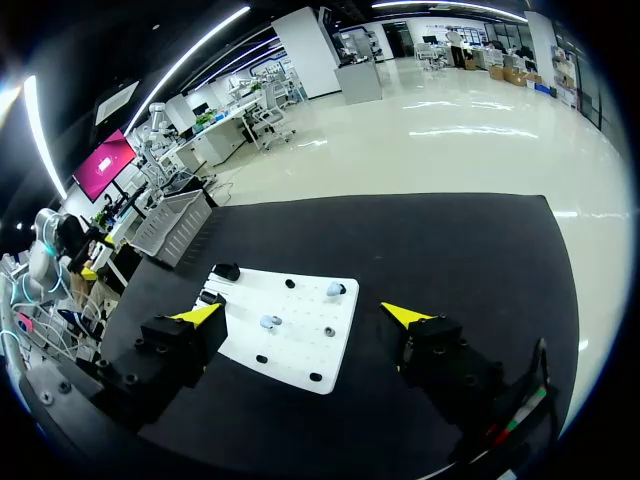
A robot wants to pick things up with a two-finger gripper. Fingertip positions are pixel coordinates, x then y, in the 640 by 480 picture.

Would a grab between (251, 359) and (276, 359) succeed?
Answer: Yes

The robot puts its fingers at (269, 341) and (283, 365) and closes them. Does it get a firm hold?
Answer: No

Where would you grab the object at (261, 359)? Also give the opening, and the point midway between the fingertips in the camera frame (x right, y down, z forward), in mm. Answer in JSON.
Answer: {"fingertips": [[262, 370], [264, 348]], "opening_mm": 33, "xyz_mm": [-60, 170, 245]}

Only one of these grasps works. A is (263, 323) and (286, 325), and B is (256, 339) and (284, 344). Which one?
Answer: A

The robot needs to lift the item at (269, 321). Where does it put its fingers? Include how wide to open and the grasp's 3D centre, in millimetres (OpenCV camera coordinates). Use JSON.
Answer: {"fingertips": [[262, 334], [288, 319]], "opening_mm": 44, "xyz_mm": [-45, 128, 268]}

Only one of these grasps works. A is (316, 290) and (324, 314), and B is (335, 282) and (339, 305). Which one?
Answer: B

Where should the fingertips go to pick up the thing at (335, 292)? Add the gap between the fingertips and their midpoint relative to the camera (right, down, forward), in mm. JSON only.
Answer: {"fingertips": [[324, 295], [351, 290]], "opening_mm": 38, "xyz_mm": [39, 79, 272]}

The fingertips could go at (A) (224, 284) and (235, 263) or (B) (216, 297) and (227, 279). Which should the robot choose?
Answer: A

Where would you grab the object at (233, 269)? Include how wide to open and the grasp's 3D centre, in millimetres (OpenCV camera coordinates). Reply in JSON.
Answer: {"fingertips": [[223, 287], [236, 261]], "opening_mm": 57, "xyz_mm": [-147, 75, 372]}

